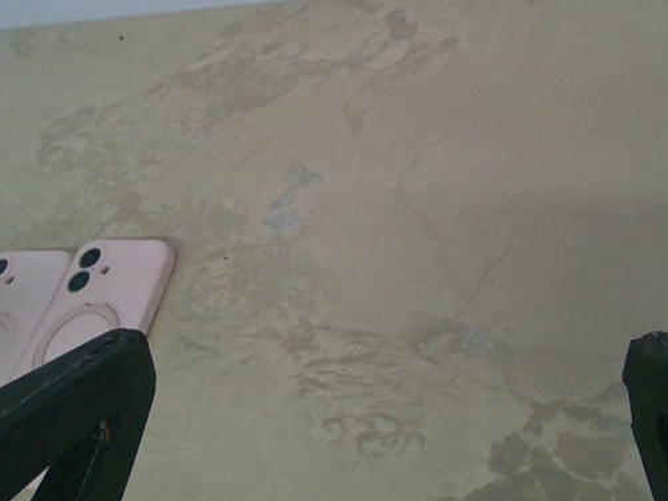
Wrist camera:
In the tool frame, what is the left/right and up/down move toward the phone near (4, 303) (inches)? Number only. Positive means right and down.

(-10.3, 6.3)

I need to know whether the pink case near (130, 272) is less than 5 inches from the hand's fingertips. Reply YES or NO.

NO.

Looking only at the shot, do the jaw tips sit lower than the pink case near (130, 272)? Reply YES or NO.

YES.

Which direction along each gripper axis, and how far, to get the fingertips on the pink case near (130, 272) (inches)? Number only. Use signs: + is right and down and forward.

(-6.7, 5.3, 8.2)

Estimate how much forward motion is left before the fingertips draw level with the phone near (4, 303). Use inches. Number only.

8.1

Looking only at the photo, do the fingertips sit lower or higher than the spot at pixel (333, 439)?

Higher.

